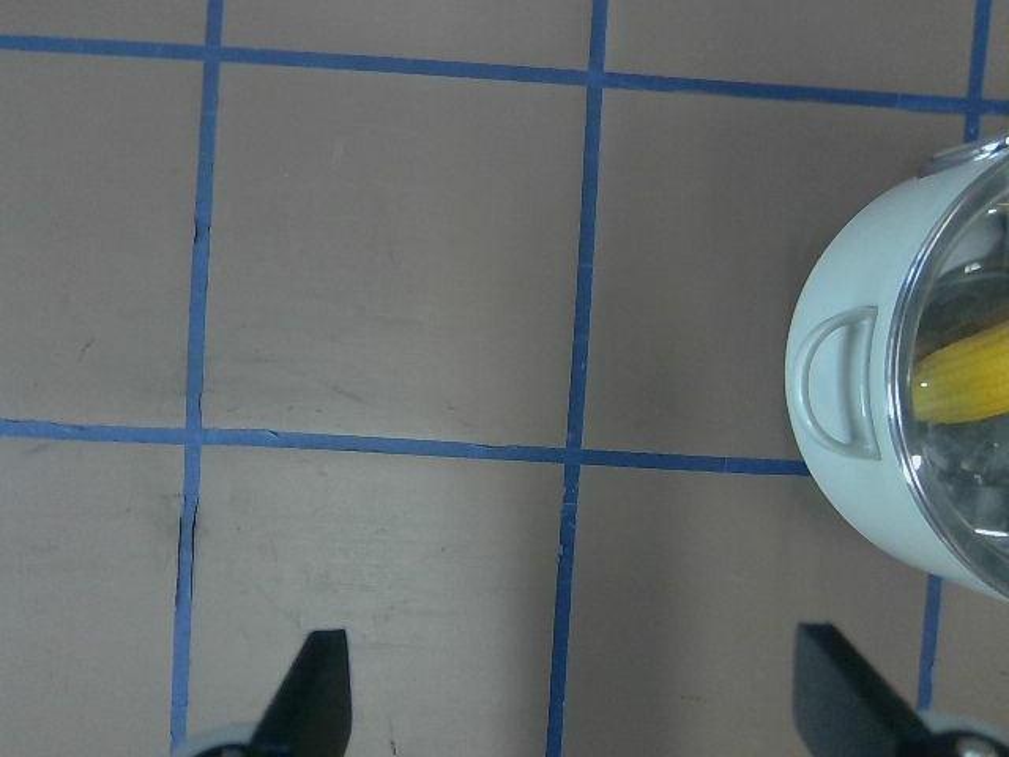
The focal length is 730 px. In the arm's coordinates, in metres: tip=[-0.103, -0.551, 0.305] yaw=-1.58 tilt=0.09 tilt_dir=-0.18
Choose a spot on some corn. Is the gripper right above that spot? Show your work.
Corn: pixel (962, 382)
Where the gripper would land: (522, 465)
Offset right in the picture ≈ 0.233 m
Offset up in the picture ≈ 0.050 m
Picture right, in the arm's axes = (cos(yaw), sin(yaw)) = (cos(-1.58), sin(-1.58)) = (-0.009, -1.000)
Picture up, in the arm's axes = (-sin(yaw), cos(yaw)) = (1.000, -0.009)
Move = offset right × picture right + offset up × picture up = 0.233 × (-0.009, -1.000) + 0.050 × (1.000, -0.009) = (0.048, -0.233) m
New position = tip + move = (-0.103, -0.551) + (0.048, -0.233) = (-0.055, -0.784) m
Distance to move = √(0.048² + (-0.233)²) = 0.238 m
Lined up (within 0.02 m)? 0.238 ≥ 0.02, so no
